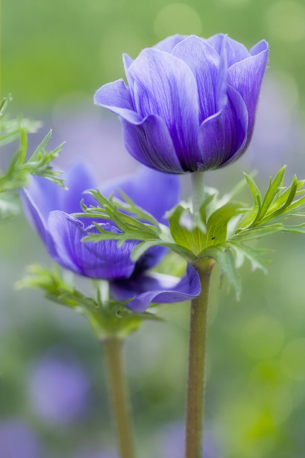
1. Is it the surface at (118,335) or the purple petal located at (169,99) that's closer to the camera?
purple petal located at (169,99)
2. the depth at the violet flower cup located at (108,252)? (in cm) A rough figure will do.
24
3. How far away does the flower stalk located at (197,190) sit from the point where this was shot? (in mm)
231
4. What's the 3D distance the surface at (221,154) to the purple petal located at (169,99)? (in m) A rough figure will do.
0.02
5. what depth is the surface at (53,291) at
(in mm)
260
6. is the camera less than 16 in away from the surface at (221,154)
Yes.
